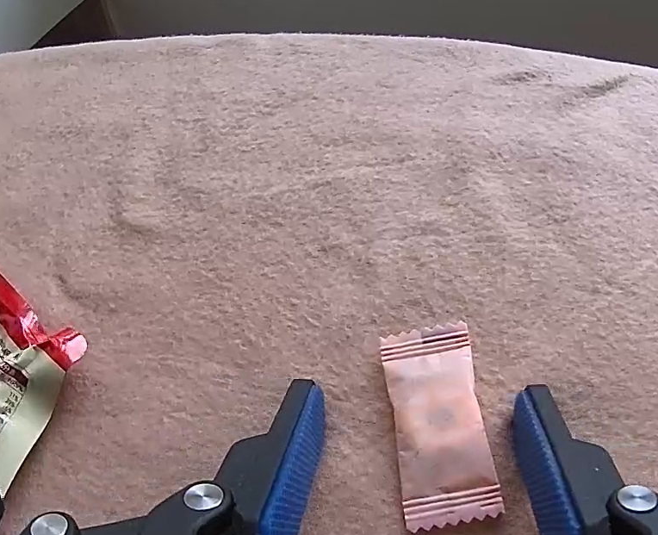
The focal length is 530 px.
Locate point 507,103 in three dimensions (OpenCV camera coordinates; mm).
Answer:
(67, -63, 187)

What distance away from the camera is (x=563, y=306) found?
13.4cm

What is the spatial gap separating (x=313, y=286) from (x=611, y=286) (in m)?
0.085

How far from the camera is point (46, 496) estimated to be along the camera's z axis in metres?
0.120

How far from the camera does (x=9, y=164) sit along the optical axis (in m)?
0.210

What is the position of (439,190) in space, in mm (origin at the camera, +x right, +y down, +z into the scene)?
(35, -24, 165)

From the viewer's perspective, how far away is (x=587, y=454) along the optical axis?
85mm

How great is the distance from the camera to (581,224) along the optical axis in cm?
14.9

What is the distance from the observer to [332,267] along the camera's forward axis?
0.153 metres

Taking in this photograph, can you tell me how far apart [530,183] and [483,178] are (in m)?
0.016

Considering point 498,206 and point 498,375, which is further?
point 498,206

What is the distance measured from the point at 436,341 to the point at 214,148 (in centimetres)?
11.2

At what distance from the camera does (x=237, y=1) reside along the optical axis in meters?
0.694

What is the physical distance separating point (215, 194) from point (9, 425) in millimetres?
100

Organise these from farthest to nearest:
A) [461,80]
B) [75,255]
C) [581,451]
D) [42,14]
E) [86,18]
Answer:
[86,18] > [42,14] > [461,80] > [75,255] > [581,451]

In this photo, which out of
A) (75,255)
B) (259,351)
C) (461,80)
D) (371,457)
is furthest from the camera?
(461,80)

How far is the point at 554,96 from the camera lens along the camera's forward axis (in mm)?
186

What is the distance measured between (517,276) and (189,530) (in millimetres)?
109

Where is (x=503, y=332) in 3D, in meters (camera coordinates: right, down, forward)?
(0.045, 0.017, 0.132)

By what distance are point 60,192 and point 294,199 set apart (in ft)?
0.327

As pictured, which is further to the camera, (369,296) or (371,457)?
(369,296)

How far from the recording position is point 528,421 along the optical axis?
0.103 meters

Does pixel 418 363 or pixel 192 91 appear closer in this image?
pixel 418 363
